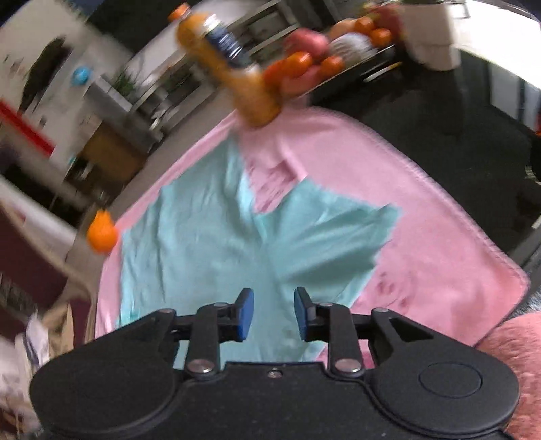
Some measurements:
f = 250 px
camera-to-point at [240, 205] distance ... 359 mm.
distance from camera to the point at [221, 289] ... 313 mm.
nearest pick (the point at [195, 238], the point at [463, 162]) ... The point at [463, 162].
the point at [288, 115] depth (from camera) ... 432 mm.
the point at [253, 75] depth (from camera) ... 391 mm.
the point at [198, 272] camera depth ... 355 mm.
